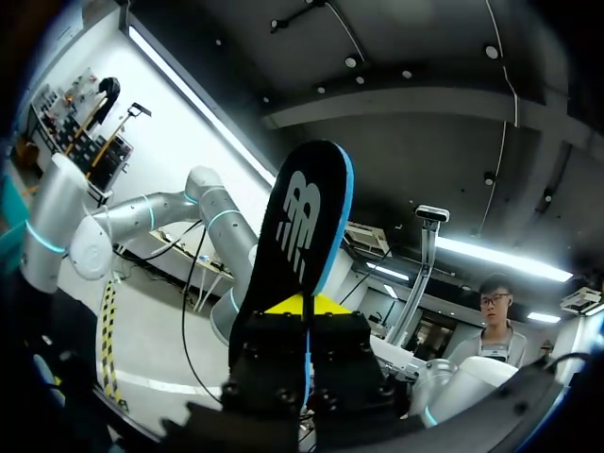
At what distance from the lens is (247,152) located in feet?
9.188

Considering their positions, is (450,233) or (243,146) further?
(450,233)

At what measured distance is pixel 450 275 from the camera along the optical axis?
11.483 feet

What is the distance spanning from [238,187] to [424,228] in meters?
3.168

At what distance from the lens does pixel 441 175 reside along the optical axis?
2244 millimetres

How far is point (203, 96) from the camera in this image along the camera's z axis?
214.4 cm

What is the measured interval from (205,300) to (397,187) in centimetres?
371.9

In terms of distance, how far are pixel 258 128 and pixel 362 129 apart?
163.3 centimetres

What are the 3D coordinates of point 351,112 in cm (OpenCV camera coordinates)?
(48.5, -117.3, 186.1)

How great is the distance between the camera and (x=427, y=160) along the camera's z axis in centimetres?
222.1

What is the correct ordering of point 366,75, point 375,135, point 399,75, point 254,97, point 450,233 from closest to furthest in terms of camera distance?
1. point 399,75
2. point 366,75
3. point 375,135
4. point 254,97
5. point 450,233

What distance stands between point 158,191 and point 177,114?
118.9 cm

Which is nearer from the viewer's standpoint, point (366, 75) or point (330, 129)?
point (366, 75)

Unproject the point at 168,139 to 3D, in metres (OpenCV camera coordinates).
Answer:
(-2.007, -1.215, 2.203)

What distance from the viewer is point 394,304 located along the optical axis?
6332 mm

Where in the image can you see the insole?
(297,237)

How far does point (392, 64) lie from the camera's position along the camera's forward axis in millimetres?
1353

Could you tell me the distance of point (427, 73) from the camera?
45.08 inches
